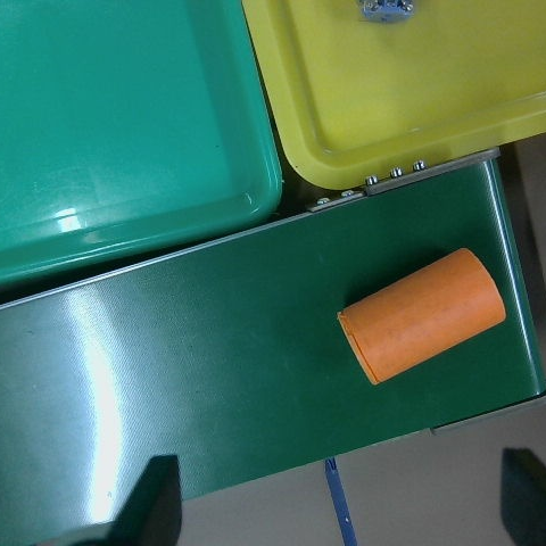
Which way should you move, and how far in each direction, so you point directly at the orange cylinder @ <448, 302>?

right: 0.07 m, then up: 0.03 m

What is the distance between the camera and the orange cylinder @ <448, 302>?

0.29 m

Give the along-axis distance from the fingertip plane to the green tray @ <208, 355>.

0.16 m

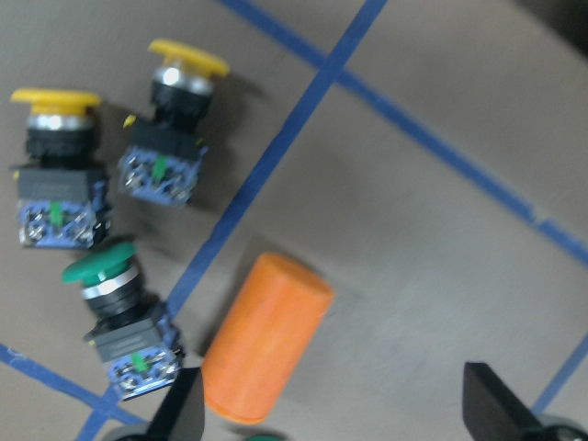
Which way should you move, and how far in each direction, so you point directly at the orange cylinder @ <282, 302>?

left: 0.02 m, then up: 0.01 m

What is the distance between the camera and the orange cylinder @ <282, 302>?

0.21 m

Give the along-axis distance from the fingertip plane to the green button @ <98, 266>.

0.05 m

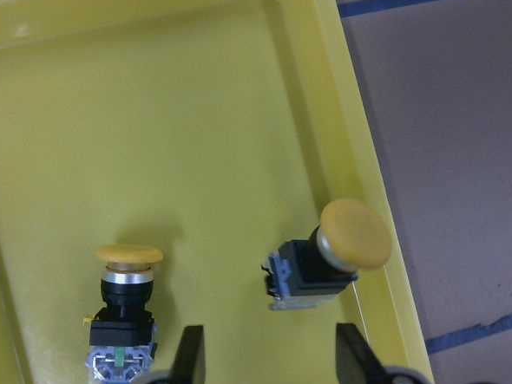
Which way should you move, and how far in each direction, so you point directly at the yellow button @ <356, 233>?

right: 0.05 m, then up: 0.04 m

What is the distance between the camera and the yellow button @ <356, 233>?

0.20 m

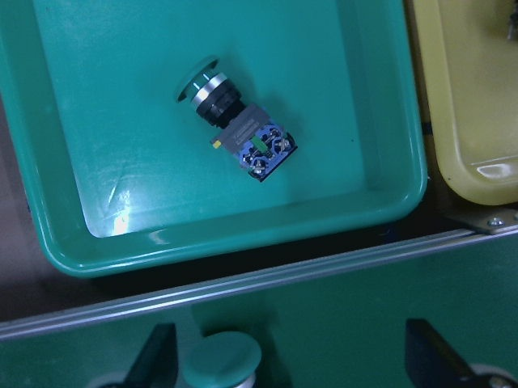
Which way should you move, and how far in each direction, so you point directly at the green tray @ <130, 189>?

left: 0.10 m, then up: 0.05 m

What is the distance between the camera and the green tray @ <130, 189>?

0.26 m

